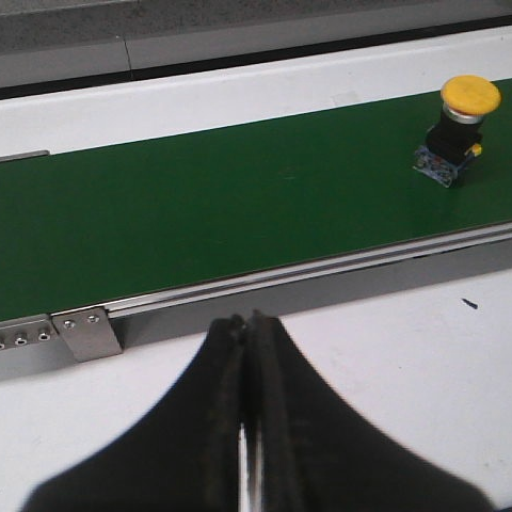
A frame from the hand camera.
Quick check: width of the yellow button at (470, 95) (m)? 0.038
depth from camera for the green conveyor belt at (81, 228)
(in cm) 38.5
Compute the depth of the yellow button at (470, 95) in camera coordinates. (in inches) 14.4
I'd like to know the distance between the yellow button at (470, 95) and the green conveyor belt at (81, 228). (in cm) 29.1
